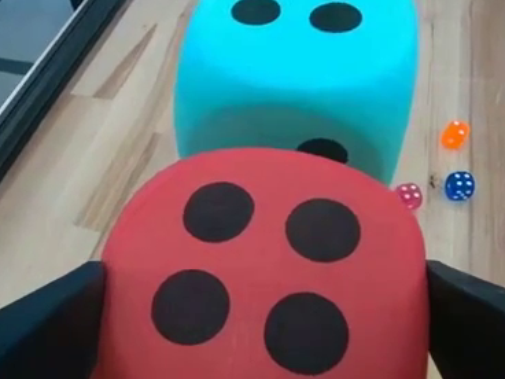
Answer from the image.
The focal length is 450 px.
* **Euclidean distance to the big red foam-looking die at x=262, y=311 from fingertips (cm):** 2
